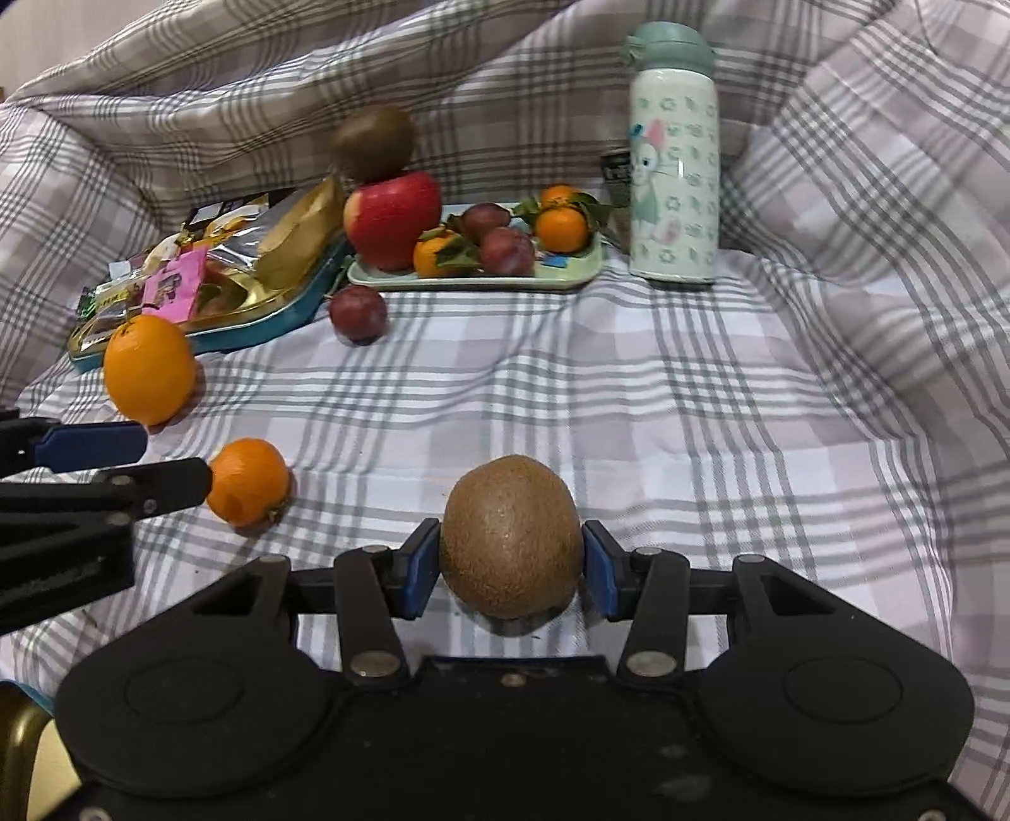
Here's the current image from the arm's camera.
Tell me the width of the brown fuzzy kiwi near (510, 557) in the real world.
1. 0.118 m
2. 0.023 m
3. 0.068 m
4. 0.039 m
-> 4
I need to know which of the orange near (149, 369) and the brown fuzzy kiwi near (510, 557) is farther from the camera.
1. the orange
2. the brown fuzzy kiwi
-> 1
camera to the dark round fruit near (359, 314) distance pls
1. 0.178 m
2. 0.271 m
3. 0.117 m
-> 2
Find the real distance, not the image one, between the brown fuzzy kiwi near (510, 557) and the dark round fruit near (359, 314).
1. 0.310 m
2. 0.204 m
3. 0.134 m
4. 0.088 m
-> 2
